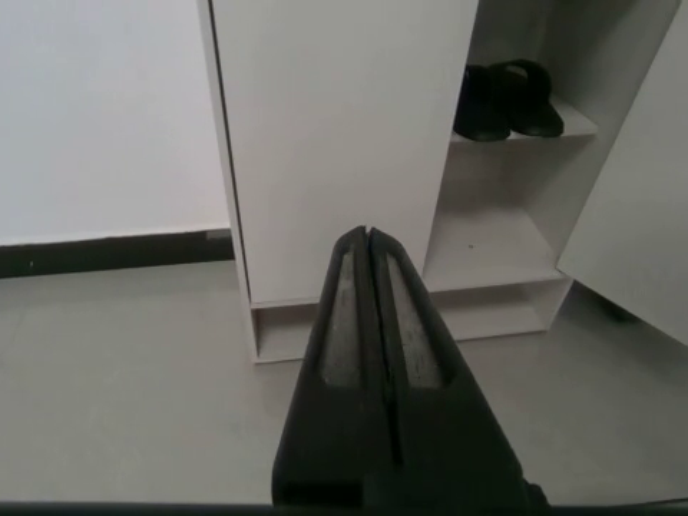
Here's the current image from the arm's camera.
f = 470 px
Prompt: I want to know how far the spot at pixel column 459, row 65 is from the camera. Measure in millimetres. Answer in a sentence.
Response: The z-distance from the camera to the spot at pixel column 459, row 65 is 471 millimeters.

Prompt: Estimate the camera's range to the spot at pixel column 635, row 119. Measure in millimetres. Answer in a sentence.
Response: The camera is separated from the spot at pixel column 635, row 119 by 572 millimeters.

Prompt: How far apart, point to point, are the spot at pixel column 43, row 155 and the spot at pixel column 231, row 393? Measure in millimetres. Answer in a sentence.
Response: In the real scene, the spot at pixel column 43, row 155 and the spot at pixel column 231, row 393 are separated by 471 millimeters, point to point.

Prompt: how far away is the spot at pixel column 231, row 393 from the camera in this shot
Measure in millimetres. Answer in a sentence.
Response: The spot at pixel column 231, row 393 has a depth from the camera of 712 millimeters.

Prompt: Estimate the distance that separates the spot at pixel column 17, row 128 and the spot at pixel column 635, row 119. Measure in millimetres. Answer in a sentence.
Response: From the spot at pixel column 17, row 128 to the spot at pixel column 635, row 119 it is 842 millimeters.

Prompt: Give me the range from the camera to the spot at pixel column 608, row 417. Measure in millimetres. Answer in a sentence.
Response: The scene depth at the spot at pixel column 608, row 417 is 729 millimeters.

